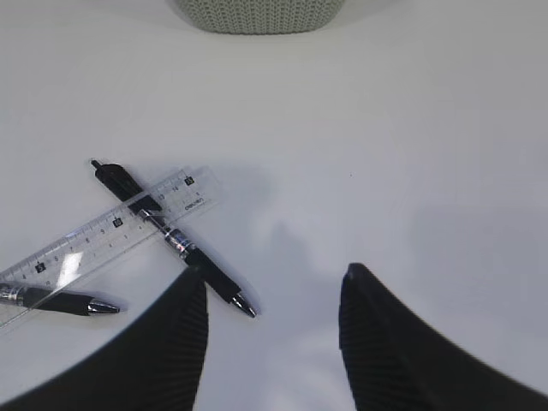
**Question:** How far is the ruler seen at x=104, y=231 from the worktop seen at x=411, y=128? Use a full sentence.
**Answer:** A straight line from the ruler seen at x=104, y=231 to the worktop seen at x=411, y=128 would be 21.4 cm long.

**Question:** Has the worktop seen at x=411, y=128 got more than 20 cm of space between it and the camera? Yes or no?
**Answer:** Yes

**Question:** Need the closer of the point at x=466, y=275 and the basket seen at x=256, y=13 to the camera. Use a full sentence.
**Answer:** For the point at x=466, y=275 versus the basket seen at x=256, y=13, closer to the camera is the point at x=466, y=275.

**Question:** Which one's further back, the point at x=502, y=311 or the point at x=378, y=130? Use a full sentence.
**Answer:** In this photo, of the point at x=502, y=311 and the point at x=378, y=130, the more distant one is the point at x=378, y=130.

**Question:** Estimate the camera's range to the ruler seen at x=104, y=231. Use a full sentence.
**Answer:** From the viewpoint of this photo, the ruler seen at x=104, y=231 is 25.7 cm away.

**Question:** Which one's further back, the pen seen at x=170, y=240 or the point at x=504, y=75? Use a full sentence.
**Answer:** Of the pair the pen seen at x=170, y=240 and the point at x=504, y=75, the one farther out is the point at x=504, y=75.

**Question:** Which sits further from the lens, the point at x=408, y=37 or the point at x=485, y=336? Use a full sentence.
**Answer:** In terms of distance to the camera, between the point at x=485, y=336 and the point at x=408, y=37 the larger belongs to the point at x=408, y=37.

